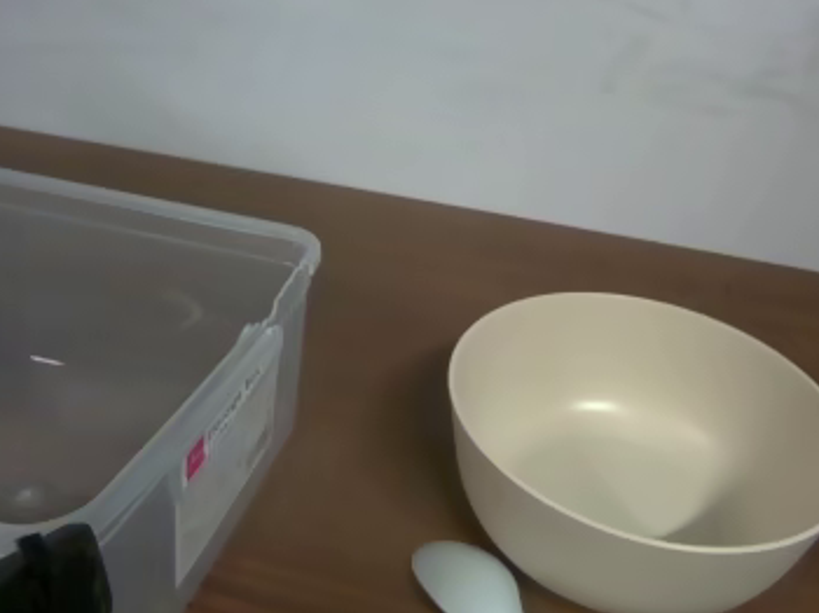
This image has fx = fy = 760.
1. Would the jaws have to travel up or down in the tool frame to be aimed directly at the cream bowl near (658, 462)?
It's down in the gripper's frame.
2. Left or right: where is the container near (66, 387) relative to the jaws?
Left for the container near (66, 387).
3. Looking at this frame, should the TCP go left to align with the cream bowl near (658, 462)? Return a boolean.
False
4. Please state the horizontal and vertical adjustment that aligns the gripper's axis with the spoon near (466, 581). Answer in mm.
It's 3mm left and 154mm down.
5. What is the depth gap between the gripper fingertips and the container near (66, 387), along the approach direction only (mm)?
Around 245mm to go.
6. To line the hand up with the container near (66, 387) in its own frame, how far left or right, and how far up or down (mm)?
The gripper should go 202mm left and 128mm down.
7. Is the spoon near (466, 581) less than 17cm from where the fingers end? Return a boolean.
False
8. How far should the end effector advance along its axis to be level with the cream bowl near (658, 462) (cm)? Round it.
Roughly 24cm.
